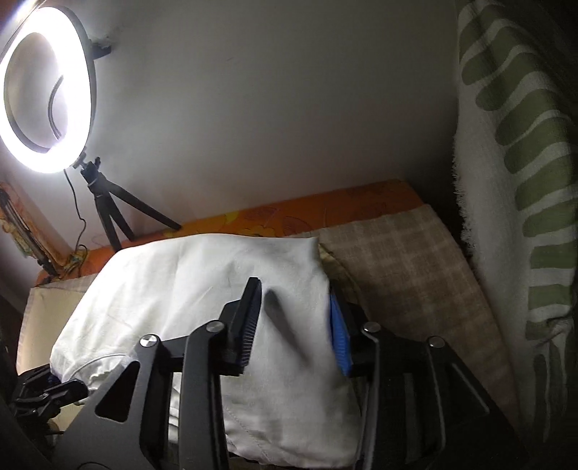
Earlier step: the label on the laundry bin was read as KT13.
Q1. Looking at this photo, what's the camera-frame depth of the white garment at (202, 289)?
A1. Roughly 16.0 cm.

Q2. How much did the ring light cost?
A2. I can't tell the ring light's price from a photo.

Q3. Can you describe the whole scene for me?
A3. A large piece of white fabric lies bunched up on a surface with a brownish cloth and an orange patterned border, against a plain grey wall. A lit ring light on a black tripod stands at the left, and a fabric with green and white stripes hangs at the right. Black gripper parts fill the bottom of the view.

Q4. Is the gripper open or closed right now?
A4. The gripper is open, with a gap between its two black fingers.

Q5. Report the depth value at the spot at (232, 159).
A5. Roughly 32.4 cm.

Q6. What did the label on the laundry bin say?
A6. It said KT13.

